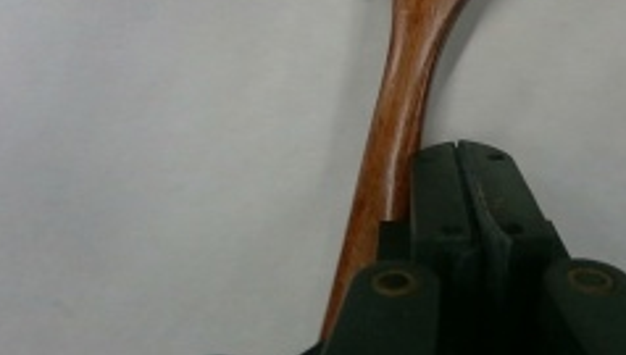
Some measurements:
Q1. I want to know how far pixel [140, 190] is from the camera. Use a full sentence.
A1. The range from the camera to pixel [140, 190] is 4.6 in.

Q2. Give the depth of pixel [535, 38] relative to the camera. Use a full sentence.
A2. From the viewpoint of this photo, pixel [535, 38] is 4.1 in away.

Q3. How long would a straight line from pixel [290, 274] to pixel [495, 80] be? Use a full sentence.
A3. The real-world distance between pixel [290, 274] and pixel [495, 80] is approximately 2.2 in.

